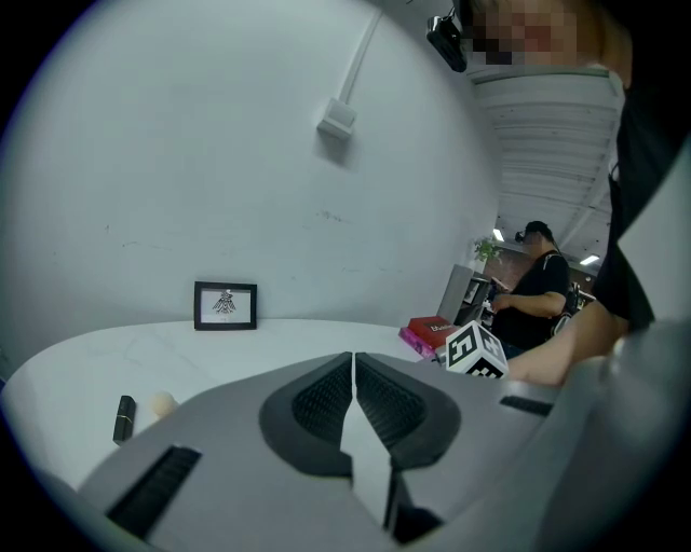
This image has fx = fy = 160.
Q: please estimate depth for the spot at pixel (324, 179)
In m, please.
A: 0.401
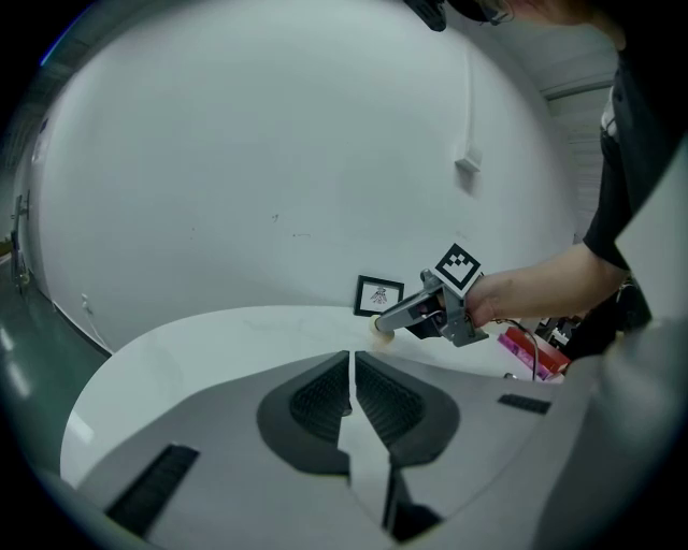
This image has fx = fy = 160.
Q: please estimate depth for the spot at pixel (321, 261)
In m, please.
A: 0.443
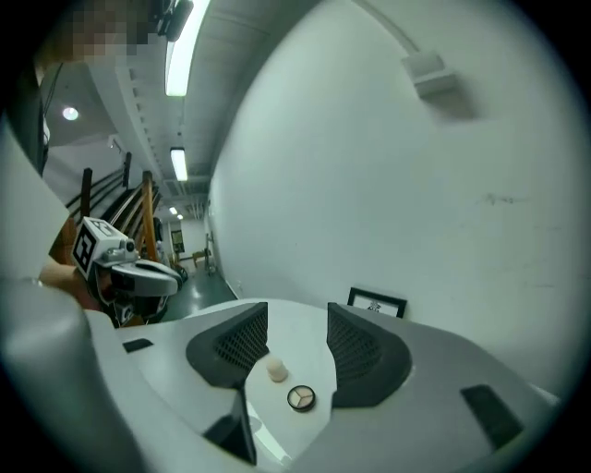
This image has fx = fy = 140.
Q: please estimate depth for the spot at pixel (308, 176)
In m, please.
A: 0.457
